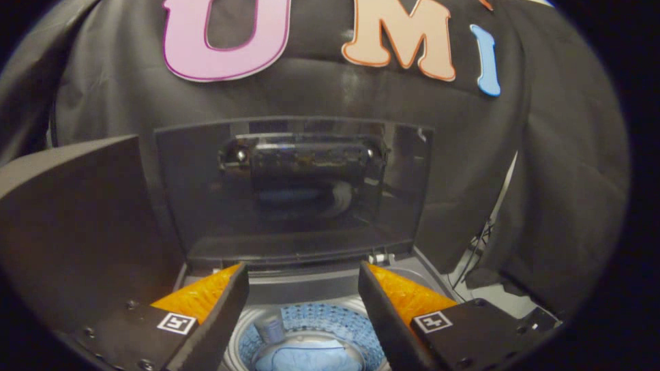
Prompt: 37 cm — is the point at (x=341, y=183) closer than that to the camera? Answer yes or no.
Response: Yes

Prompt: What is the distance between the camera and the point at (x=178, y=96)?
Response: 33.1 cm

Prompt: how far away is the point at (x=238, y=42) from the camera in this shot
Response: 31.6 cm

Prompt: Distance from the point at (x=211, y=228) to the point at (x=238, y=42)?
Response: 38.4 cm

